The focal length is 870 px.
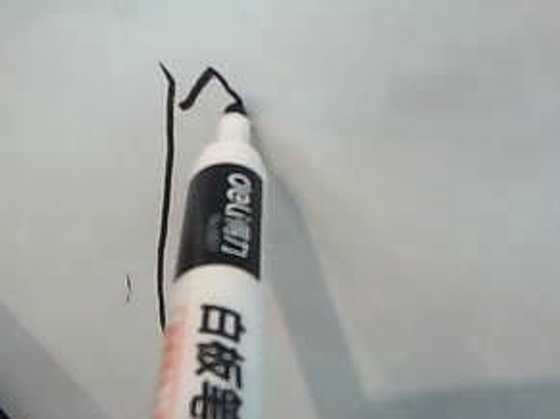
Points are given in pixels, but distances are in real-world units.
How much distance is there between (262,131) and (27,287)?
19.3cm

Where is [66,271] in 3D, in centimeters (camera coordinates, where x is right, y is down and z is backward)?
(-7.6, 2.2, -31.5)

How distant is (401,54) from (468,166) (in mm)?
23

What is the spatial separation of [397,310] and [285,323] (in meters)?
0.041

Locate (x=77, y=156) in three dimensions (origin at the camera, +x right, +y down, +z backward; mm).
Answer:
(-62, -16, -269)

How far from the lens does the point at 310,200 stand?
0.619 feet

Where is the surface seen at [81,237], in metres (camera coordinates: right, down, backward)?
(-0.066, 0.009, -0.292)

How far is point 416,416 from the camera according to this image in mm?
193

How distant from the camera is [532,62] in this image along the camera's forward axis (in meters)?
0.132

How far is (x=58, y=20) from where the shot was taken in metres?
0.241

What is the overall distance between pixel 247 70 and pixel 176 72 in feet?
0.092

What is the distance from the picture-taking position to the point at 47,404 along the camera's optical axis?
0.394m

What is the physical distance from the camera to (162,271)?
258 millimetres

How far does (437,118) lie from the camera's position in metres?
0.152

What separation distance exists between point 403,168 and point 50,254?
0.624ft

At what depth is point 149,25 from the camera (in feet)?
0.684

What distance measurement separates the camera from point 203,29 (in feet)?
0.633

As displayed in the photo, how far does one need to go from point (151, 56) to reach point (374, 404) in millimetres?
98
